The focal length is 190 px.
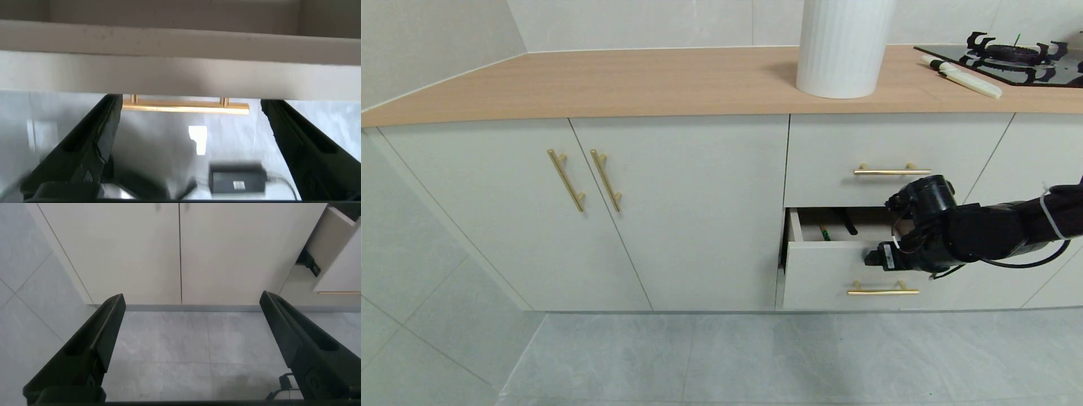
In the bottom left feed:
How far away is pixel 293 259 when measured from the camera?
2.254ft

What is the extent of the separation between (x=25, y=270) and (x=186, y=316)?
71.0cm

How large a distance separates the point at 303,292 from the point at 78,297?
102.7cm

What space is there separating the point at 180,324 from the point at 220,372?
0.318 meters

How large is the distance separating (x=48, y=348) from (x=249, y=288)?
832 millimetres

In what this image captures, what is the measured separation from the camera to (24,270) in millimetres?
561

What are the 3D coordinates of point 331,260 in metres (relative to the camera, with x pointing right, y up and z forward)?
(0.454, 0.140, 0.550)

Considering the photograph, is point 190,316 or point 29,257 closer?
point 29,257

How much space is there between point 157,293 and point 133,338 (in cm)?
27.6

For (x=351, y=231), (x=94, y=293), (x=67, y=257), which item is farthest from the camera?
(x=94, y=293)

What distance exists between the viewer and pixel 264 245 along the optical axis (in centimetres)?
64.4

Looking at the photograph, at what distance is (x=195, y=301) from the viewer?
87.9 cm

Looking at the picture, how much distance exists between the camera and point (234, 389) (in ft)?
2.513

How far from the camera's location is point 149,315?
1.036 metres

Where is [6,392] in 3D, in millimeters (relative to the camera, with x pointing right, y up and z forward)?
(-491, -243, 512)

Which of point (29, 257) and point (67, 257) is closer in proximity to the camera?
point (29, 257)

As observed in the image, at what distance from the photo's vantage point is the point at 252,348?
2.886 feet

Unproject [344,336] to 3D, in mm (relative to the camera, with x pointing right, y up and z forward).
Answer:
(813, -151, 906)

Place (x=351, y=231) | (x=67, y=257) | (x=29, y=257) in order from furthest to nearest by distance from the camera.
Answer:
(x=67, y=257), (x=29, y=257), (x=351, y=231)

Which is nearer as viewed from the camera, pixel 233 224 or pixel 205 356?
pixel 233 224

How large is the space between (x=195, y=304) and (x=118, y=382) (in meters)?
0.491

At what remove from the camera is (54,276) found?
0.693m

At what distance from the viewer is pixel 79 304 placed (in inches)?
33.84
